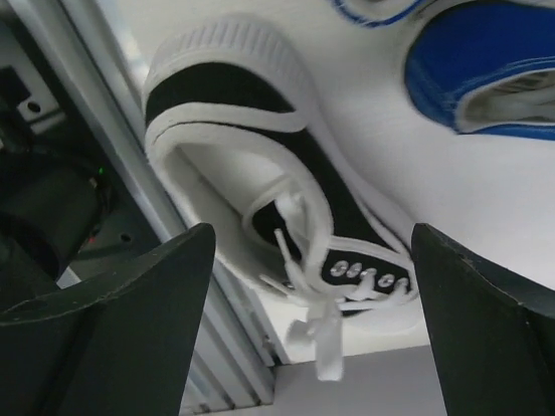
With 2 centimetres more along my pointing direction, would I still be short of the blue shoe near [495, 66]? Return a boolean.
True

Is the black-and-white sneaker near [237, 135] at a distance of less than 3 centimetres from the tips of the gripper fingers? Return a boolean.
False

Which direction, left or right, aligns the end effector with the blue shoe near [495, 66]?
right

